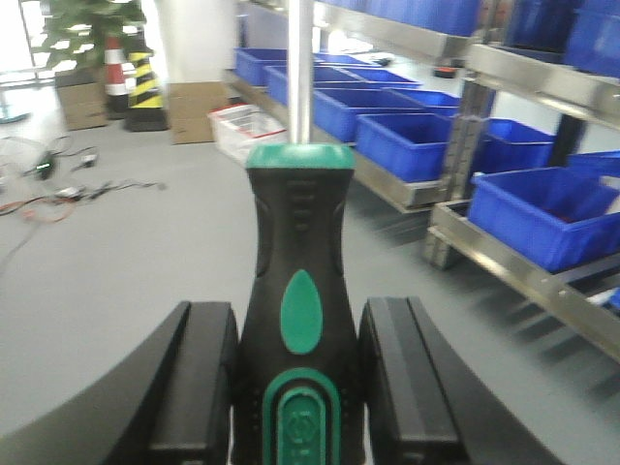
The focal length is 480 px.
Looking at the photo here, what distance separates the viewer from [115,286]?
71.65 inches

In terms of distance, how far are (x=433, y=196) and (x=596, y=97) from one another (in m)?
0.756

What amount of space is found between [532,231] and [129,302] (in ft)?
4.477

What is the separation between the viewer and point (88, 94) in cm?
305.1

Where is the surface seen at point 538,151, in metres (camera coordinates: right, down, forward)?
(1.013, -0.255, 2.041)

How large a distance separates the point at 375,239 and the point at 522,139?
2.992 feet

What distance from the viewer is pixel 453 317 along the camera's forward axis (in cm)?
171.8

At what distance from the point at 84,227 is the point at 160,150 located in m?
0.863

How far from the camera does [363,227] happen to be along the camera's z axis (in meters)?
2.220

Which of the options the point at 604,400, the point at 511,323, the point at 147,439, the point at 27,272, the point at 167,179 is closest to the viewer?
the point at 147,439

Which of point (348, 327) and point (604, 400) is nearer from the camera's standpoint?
point (348, 327)

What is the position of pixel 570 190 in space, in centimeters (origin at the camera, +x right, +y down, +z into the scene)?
(98.0, -7.8, 174.4)

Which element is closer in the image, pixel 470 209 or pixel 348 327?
pixel 348 327

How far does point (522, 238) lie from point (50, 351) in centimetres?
150.3

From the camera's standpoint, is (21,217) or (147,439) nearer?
(147,439)

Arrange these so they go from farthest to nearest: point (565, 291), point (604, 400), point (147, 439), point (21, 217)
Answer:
point (21, 217) > point (604, 400) > point (565, 291) > point (147, 439)

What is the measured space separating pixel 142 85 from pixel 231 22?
2.281 feet

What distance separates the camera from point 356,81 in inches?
101.14

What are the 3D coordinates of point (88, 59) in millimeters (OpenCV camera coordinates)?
(-1418, -1029, 3253)

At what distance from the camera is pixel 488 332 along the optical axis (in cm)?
165.8

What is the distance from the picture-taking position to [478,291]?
1845 mm

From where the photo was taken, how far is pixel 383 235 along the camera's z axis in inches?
84.98

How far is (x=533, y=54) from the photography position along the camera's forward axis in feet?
4.896
